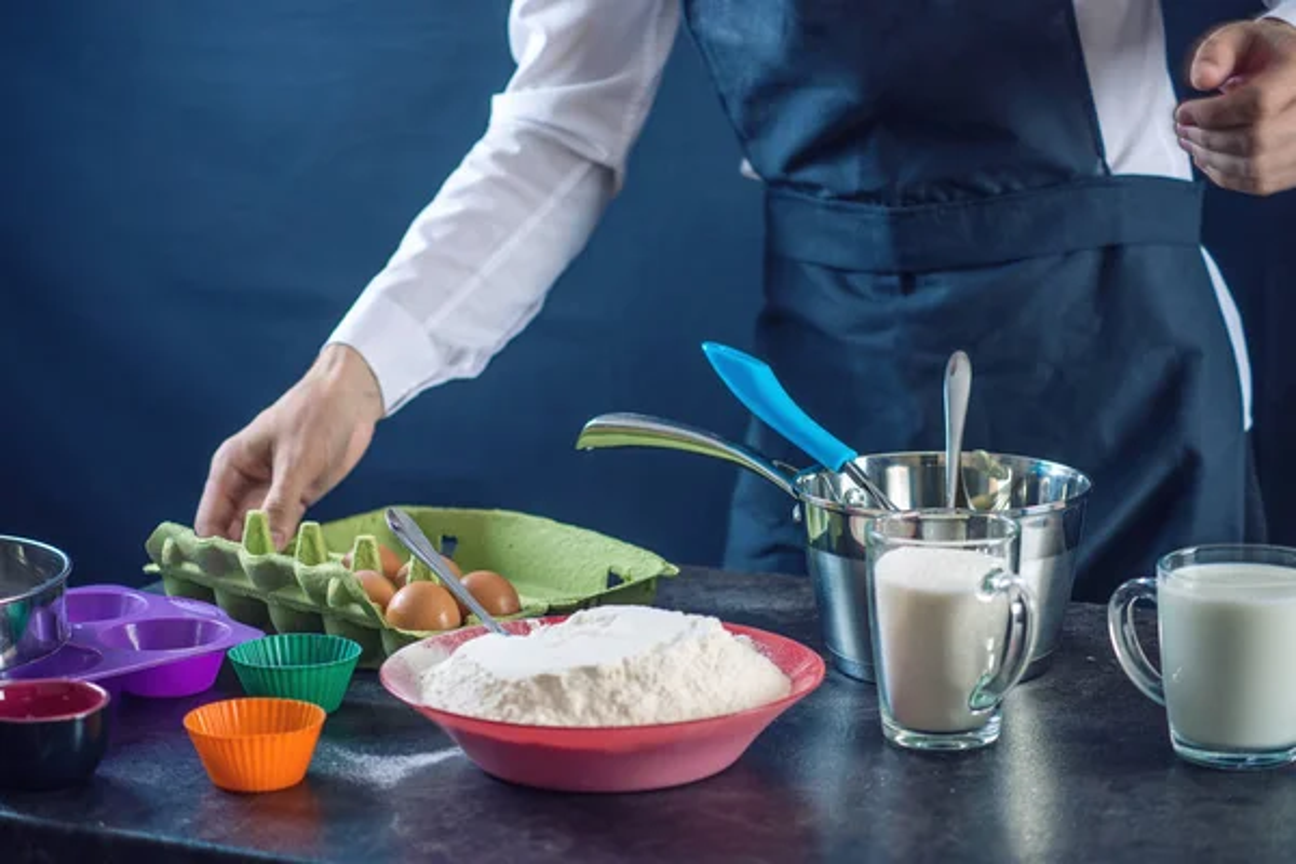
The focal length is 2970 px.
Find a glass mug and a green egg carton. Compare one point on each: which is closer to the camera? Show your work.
Glass mug: at (947, 625), depth ~ 158.4 cm
Green egg carton: at (340, 595), depth ~ 175.0 cm
Compare the depths: 158.4 < 175.0
Answer: glass mug
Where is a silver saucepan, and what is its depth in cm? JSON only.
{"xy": [910, 489], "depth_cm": 182.9}
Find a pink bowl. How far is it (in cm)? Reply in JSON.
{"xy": [603, 746], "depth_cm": 153.8}
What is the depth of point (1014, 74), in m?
2.08
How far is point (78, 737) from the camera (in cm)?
156.7
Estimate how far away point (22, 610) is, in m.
1.65
